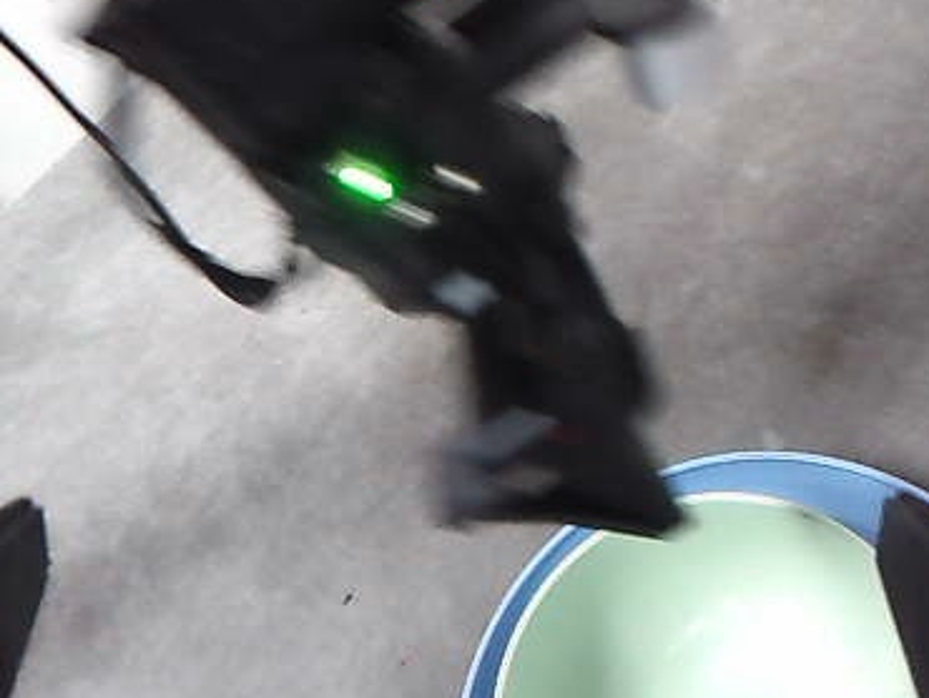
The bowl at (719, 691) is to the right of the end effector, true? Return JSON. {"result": true}
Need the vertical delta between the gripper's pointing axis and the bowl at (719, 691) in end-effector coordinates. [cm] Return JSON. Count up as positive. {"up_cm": -20.4}
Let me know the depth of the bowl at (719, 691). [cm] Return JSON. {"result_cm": 38.5}
